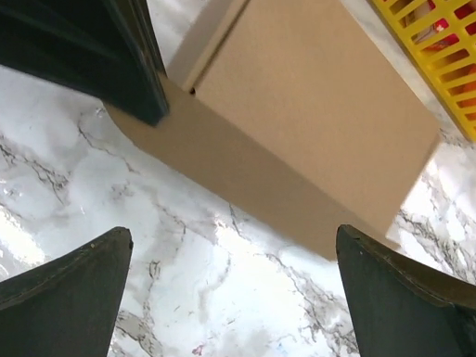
1. Should someone behind the camera, looking the same way, grab the basket near (465, 19) with their left or right hand to avoid reaching across their body?
right
2. Which way should the camera pan to push the basket near (465, 19) further from the centre of the view, right or left?
left
